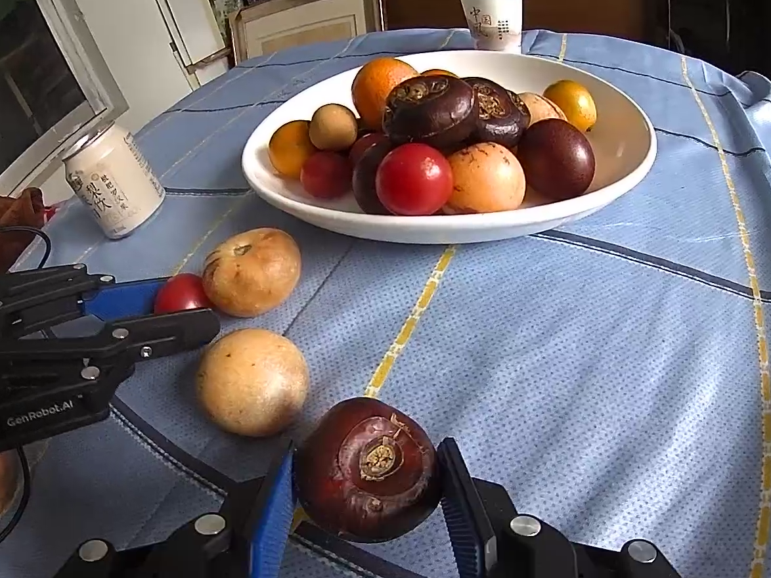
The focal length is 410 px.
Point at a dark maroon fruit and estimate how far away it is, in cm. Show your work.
Position in the image: (365, 469)
Endpoints: (313, 430), (423, 520)
Span in the image = √((423 - 313)² + (520 - 430)²) = 142 px
Real span ≈ 4.0 cm
Depth = focal length × real span / span in the image = 410 × 4.0 / 142 = 11.5 cm
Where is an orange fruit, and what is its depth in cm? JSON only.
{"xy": [372, 84], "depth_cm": 18.0}
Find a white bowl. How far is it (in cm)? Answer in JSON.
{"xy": [624, 137], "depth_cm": 18.2}
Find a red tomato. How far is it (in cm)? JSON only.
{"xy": [412, 182], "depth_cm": 13.8}
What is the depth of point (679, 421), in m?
0.114
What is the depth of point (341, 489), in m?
0.104
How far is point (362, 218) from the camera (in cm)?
15.4
